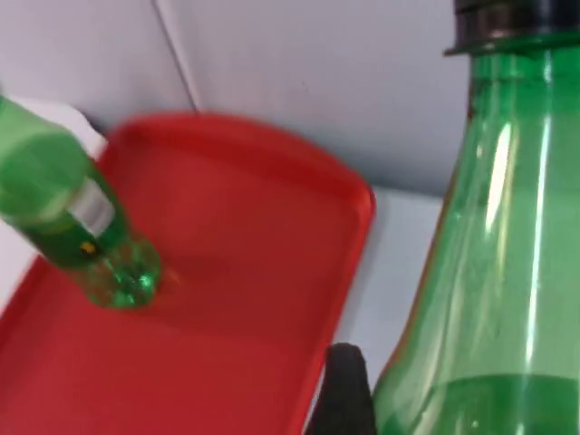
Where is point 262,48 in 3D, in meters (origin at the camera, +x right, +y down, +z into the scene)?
(-0.020, -0.138, 0.413)

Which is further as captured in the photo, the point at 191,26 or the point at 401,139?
the point at 401,139

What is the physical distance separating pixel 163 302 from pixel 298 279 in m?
0.113

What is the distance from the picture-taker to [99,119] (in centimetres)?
56.7

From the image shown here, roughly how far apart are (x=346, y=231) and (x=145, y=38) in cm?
22.7

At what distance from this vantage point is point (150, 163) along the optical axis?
52.4cm

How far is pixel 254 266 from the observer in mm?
468

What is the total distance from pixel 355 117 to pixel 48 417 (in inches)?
13.05

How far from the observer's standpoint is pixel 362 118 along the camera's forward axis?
0.448 m

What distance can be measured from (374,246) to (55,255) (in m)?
0.251

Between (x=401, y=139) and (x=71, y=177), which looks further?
(x=401, y=139)

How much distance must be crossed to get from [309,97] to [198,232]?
0.152 m

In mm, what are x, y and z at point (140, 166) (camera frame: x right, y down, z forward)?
(-140, -63, 521)

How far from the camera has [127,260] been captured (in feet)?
1.313

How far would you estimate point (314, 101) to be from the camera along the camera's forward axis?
44.8cm

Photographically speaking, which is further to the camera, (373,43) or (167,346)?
(167,346)

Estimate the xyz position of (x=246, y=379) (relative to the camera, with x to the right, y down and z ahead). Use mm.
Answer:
(-32, 111, 422)

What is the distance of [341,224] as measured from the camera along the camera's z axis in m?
0.480

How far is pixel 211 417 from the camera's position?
409mm

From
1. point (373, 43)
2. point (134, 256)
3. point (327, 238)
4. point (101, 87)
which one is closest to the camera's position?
point (373, 43)

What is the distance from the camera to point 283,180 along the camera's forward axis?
49.8 centimetres

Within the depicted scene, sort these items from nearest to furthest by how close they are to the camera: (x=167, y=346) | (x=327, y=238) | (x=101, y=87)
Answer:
(x=167, y=346), (x=327, y=238), (x=101, y=87)

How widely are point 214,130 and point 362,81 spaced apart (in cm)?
15.4
